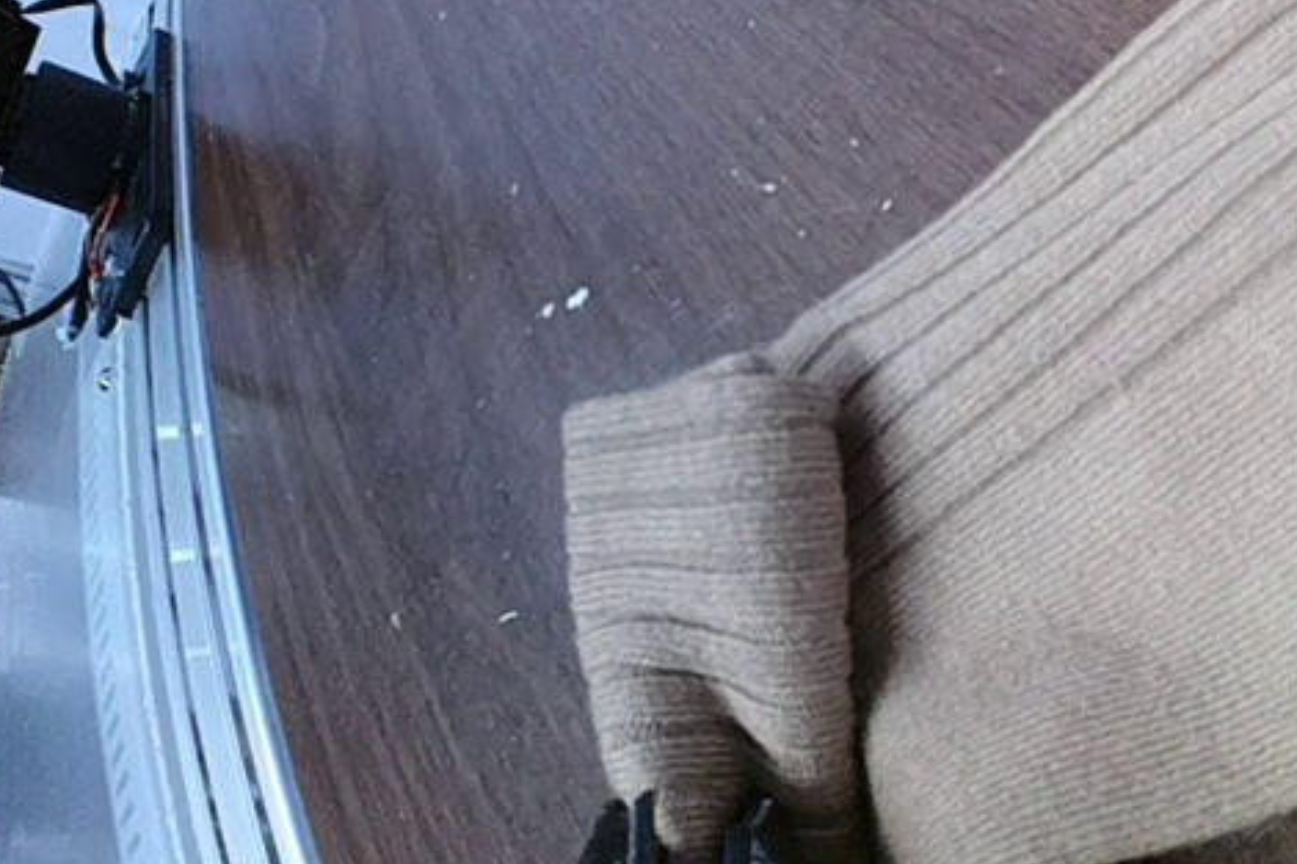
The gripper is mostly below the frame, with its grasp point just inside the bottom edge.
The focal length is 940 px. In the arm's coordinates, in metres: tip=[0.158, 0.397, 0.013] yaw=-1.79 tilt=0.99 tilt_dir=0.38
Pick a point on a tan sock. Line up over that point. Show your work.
Tan sock: pixel (1124, 523)
Spot straight below the gripper: (758, 823)
Offset right in the image ≈ 0.045 m
Offset up in the image ≈ 0.031 m
Image right, in the arm's axes = (cos(yaw), sin(yaw)) = (cos(-1.79), sin(-1.79)) = (-0.217, -0.976)
Image up, in the arm's axes = (-sin(yaw), cos(yaw)) = (0.976, -0.217)
Move = offset right * image right + offset up * image up = 0.045 * (-0.217, -0.976) + 0.031 * (0.976, -0.217) = (0.020, -0.051) m
New position = tip + move = (0.158, 0.397) + (0.020, -0.051) = (0.178, 0.346) m
Distance to move = sqrt(0.020^2 + (-0.051)^2) = 0.055 m
Lined up before the move (within 0.02 m)? 0.055 >= 0.02, so no
